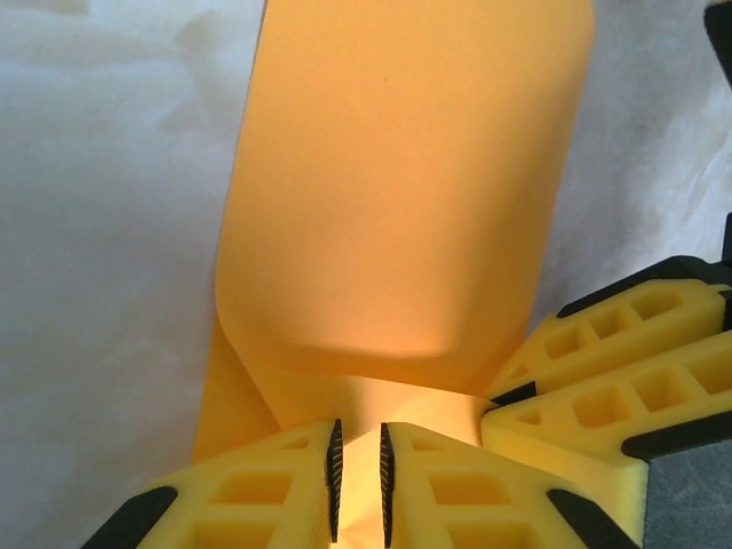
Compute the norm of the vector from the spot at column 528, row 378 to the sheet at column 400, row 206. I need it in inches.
Roughly 2.2 inches.
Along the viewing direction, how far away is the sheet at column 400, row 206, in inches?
Roughly 4.0 inches.
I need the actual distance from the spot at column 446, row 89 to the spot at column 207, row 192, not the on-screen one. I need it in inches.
Roughly 2.4 inches.
